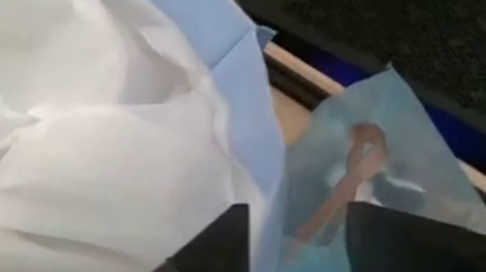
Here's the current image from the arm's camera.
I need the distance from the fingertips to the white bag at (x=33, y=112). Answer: 103 millimeters
